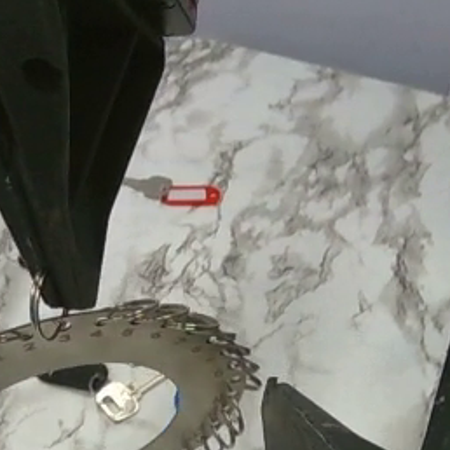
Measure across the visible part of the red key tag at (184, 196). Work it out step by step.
Real size ~ 4.6 cm
Opposite edges: (163, 196), (220, 196)
Size in pixels = 220 - 163 = 57 px
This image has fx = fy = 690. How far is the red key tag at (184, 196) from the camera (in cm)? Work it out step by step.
Distance from the camera = focal length * real size / size in pixels = 690 * 4.6 / 57 = 55.7 cm
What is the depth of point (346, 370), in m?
0.44
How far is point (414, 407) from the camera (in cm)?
41.9
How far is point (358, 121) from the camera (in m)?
0.61
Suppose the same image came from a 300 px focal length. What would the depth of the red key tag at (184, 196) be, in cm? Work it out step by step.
Distance from the camera = focal length * real size / size in pixels = 300 * 4.6 / 57 = 24.2 cm
